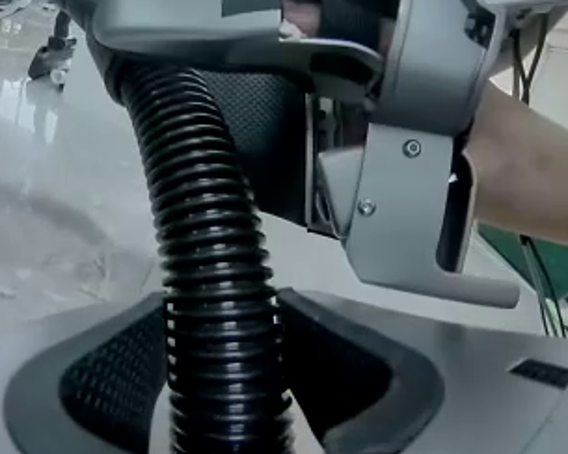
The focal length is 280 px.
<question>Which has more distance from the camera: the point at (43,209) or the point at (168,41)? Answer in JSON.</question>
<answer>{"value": "point at (43,209)"}</answer>
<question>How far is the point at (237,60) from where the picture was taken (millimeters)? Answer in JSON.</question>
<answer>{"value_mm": 97}</answer>
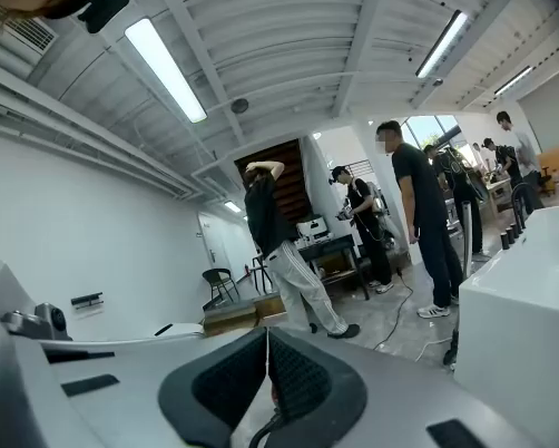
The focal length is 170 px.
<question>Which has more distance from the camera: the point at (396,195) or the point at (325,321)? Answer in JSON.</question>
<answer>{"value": "point at (396,195)"}</answer>
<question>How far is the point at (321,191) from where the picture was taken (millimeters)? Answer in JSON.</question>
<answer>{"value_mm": 3197}</answer>
